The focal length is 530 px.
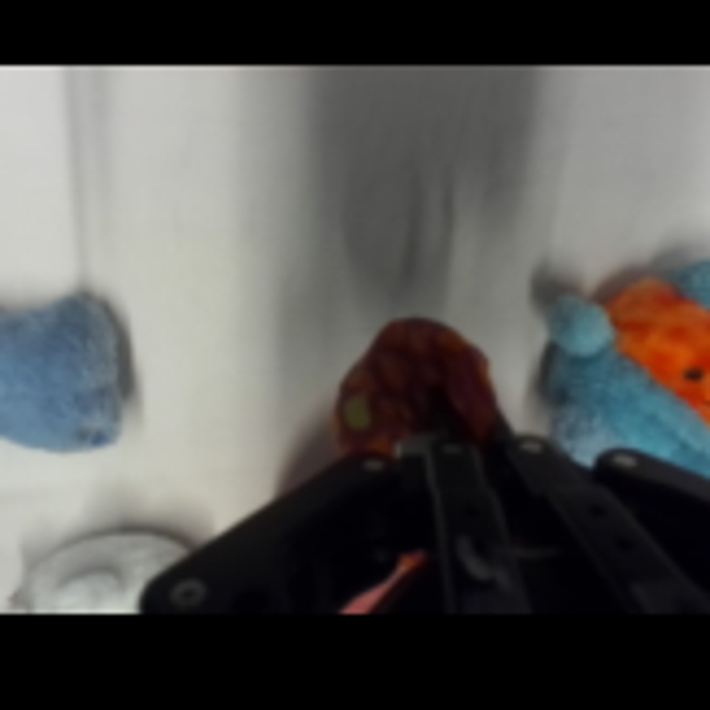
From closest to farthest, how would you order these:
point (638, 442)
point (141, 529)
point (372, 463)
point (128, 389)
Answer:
point (372, 463) → point (638, 442) → point (128, 389) → point (141, 529)

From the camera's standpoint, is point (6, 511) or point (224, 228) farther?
point (6, 511)

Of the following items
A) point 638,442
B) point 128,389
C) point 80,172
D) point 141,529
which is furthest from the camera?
point 141,529

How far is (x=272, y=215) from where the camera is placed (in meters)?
0.278

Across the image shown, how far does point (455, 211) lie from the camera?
27.8 cm

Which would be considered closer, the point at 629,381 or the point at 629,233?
the point at 629,381

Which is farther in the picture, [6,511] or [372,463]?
[6,511]

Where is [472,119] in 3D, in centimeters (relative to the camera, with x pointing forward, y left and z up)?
(26.5, -6.0, 12.0)

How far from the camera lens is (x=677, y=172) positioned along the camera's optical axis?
273mm

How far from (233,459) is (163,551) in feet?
0.201

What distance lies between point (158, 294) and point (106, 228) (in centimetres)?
4.2

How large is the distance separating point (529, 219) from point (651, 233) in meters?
0.069

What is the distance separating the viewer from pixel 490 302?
0.292 meters

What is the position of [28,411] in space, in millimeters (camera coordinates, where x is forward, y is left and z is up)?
(250, 151, -26)

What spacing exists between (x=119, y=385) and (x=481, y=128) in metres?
0.242

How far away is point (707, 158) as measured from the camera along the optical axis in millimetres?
272

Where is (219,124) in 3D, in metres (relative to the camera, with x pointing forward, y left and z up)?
(0.264, 0.067, 0.116)

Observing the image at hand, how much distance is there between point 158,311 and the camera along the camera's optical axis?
29.1 cm

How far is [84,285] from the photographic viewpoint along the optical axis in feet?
0.942

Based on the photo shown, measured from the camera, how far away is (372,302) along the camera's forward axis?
0.957ft

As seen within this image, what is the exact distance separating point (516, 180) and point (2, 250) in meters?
0.272

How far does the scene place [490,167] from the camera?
10.70 inches

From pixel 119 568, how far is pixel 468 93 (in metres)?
0.306
